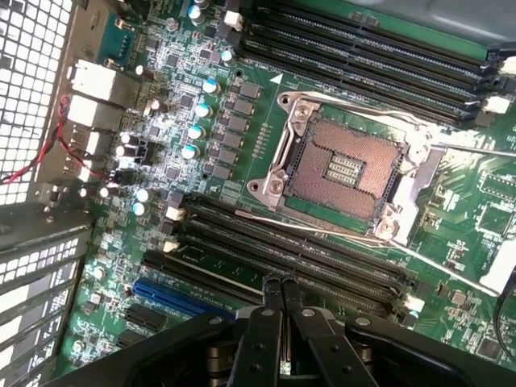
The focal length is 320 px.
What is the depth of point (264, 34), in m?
0.185
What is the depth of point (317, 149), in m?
0.189
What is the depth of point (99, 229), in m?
0.216
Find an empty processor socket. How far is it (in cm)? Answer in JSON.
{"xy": [343, 172], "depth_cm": 19.1}
